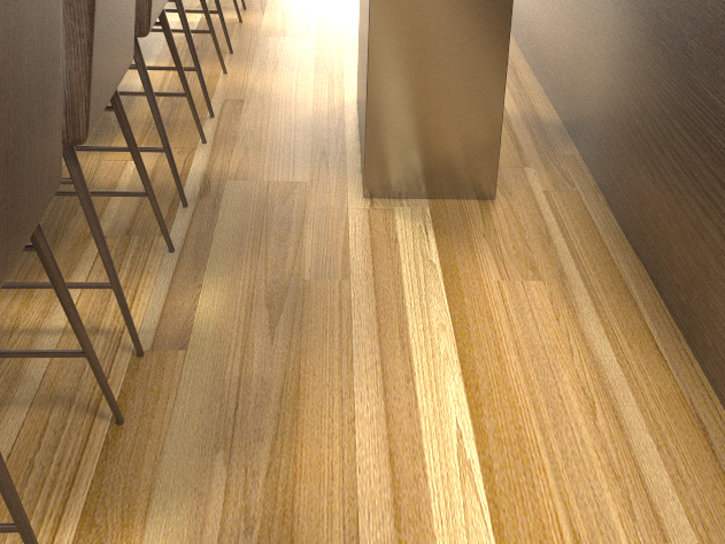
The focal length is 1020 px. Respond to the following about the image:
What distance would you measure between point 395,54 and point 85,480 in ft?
3.73

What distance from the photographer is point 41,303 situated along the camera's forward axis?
1963mm

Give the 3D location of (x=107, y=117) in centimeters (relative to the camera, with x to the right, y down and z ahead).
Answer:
(-69, -42, 280)

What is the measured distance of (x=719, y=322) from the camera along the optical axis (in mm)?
1716

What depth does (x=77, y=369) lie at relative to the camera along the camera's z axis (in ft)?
5.84

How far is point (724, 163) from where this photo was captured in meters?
1.68

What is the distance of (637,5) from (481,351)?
2.88 feet

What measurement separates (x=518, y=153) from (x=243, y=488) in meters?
1.42

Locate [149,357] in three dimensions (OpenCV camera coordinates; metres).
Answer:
(-0.36, 0.14, 1.82)

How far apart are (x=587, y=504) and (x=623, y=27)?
120 centimetres

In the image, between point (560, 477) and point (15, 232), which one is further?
point (560, 477)

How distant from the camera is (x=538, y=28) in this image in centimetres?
320

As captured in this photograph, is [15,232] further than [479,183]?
No

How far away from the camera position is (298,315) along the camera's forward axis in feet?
6.37

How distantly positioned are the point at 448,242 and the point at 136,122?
1.03 metres

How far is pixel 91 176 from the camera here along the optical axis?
2463 mm

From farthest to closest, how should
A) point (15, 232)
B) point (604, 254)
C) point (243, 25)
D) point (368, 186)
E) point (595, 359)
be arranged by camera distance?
point (243, 25), point (368, 186), point (604, 254), point (595, 359), point (15, 232)

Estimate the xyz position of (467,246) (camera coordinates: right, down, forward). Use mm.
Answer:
(226, -55, 2197)

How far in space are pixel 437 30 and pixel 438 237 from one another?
1.49 ft

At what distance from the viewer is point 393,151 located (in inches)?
92.0

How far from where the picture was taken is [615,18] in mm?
2325

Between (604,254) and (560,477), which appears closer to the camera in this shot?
(560,477)

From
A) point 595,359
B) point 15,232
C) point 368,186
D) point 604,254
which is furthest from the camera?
point 368,186
